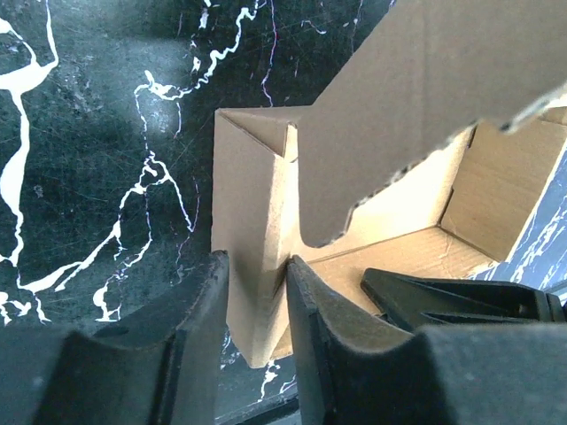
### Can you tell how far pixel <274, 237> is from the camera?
around 12.4 cm

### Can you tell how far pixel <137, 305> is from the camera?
around 17.0 cm

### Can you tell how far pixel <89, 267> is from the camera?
around 14.9 cm

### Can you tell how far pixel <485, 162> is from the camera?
around 24.6 cm

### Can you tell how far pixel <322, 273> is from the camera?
around 21.5 cm

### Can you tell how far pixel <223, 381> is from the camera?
around 22.9 cm

